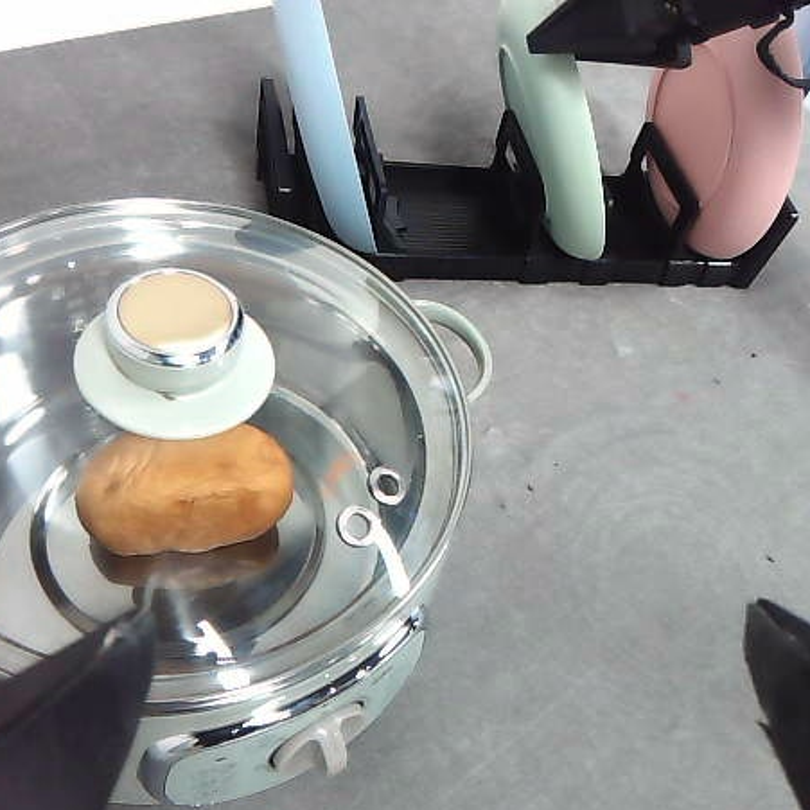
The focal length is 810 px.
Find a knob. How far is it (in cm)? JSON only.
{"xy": [320, 744], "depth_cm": 31.2}
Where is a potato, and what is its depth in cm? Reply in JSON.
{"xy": [212, 493], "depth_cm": 36.8}
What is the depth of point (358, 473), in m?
0.448
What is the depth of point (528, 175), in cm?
61.8
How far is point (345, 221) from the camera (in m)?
0.527
